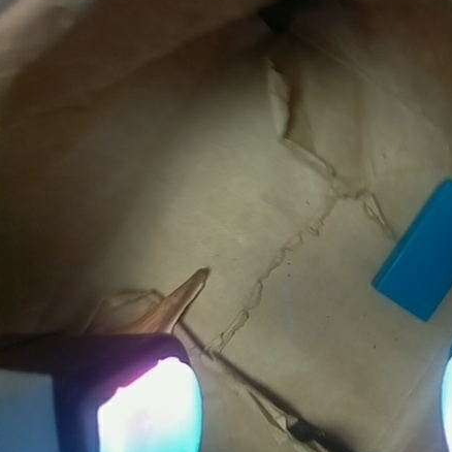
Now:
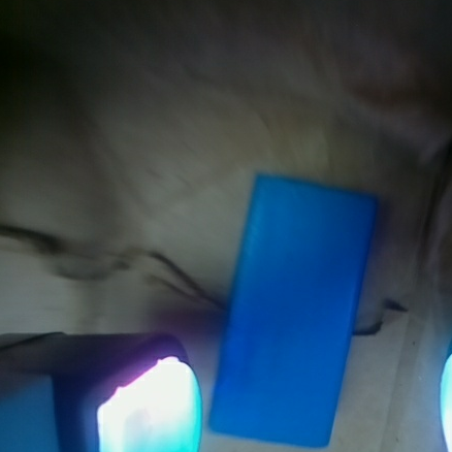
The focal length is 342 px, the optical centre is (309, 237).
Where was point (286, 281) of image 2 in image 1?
[442, 233]
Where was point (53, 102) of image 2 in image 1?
[349, 98]
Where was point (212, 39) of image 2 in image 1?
[442, 99]
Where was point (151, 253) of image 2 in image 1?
[372, 194]
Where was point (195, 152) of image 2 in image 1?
[409, 152]
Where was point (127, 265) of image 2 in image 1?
[358, 196]
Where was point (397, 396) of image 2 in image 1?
out of view
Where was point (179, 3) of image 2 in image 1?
[436, 75]
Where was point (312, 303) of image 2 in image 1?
[450, 249]
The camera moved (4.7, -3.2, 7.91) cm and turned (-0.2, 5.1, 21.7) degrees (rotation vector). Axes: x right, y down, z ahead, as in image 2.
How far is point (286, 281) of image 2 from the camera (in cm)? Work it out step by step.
Same point in image 1: (442, 233)
Lens distortion: small
With the camera's turn undone = (442, 233) rotated by (0.2, -5.1, -21.7) degrees = (398, 190)
Parallax in x = 398 − 286 = 112 px
Pixels from centre = 398 − 309 = 89 px
Depth = (focal length × move right − pixels from centre × move ahead) / parallax = (342 × 4.7 − 89 × 7.91) / 112 = (1607.4 − 703.99) / 112 = 903.41 / 112 = 8.1 cm
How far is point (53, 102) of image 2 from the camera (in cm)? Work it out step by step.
Same point in image 1: (349, 98)
Lens distortion: too large to triangulate
Depth by eye ≈ 8.5 cm
